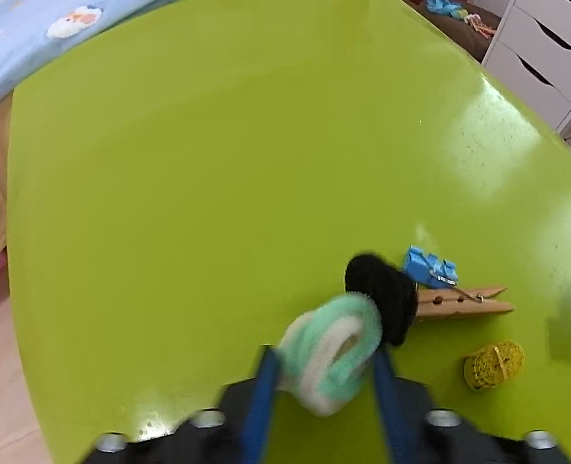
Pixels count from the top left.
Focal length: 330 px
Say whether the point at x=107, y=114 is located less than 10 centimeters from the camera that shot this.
No.
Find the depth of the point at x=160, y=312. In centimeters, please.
14.3 centimeters.
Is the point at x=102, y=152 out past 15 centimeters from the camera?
Yes.
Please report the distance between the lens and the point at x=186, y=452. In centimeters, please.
6.0 centimeters.
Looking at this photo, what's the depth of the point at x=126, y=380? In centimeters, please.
12.8 centimeters.
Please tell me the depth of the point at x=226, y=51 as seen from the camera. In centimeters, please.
25.0 centimeters.
